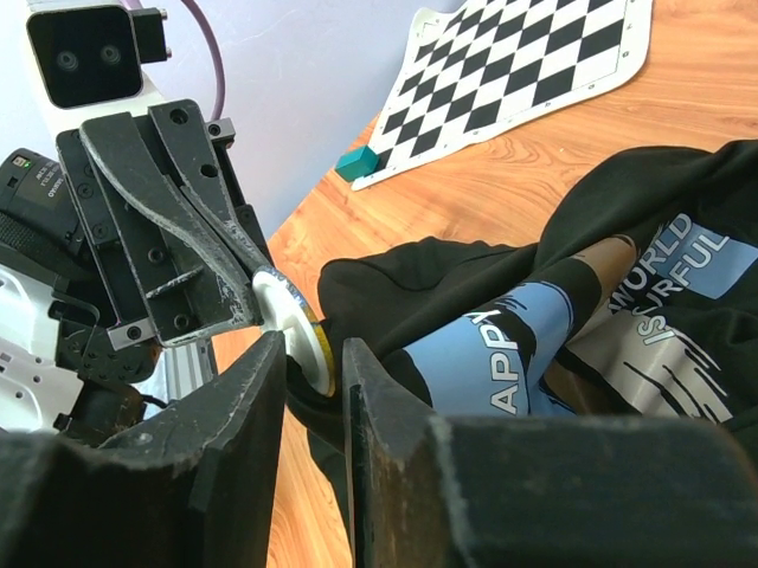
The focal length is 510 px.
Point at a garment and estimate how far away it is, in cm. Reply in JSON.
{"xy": [661, 314], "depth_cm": 23.4}
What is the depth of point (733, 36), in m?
0.344
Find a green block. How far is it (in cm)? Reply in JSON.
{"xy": [358, 165], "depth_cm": 62.4}
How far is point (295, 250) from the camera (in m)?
0.654
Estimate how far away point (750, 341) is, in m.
0.204
